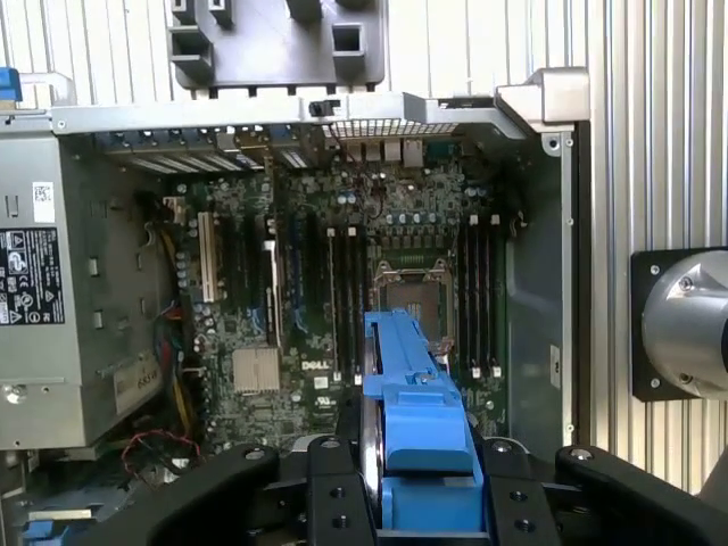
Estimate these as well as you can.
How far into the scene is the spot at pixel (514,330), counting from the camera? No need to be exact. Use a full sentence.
The estimated depth of the spot at pixel (514,330) from the camera is 438mm.
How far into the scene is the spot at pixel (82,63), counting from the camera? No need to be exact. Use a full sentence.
The estimated depth of the spot at pixel (82,63) from the camera is 441mm.
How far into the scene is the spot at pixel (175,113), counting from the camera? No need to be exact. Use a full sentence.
The estimated depth of the spot at pixel (175,113) from the camera is 282mm.
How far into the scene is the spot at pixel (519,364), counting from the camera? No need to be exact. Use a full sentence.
The estimated depth of the spot at pixel (519,364) from the camera is 425mm.
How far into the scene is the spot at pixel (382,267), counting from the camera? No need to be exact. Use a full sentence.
The estimated depth of the spot at pixel (382,267) from the camera is 445mm.
